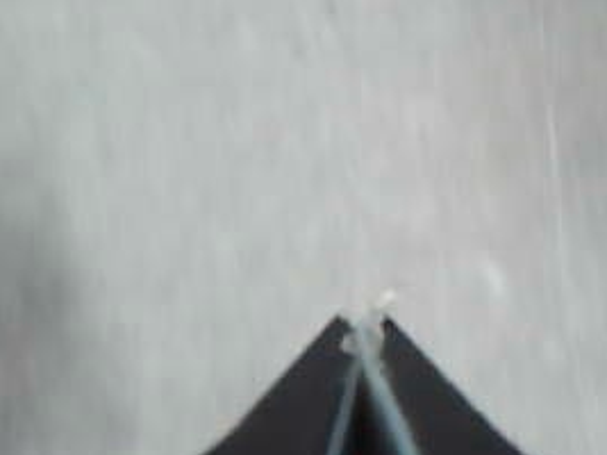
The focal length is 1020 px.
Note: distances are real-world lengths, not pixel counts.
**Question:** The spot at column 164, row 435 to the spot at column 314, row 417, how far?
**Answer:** The straight-line distance between the spot at column 164, row 435 and the spot at column 314, row 417 is 30.7 cm.

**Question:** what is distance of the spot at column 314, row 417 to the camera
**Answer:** The depth at the spot at column 314, row 417 is 10.1 cm.

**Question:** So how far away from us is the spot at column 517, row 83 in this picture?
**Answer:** Relative to the camera, the spot at column 517, row 83 sits at a depth of 42.2 cm.

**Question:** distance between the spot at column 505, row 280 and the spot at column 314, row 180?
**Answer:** The spot at column 505, row 280 and the spot at column 314, row 180 sit about 8.7 cm from each other.

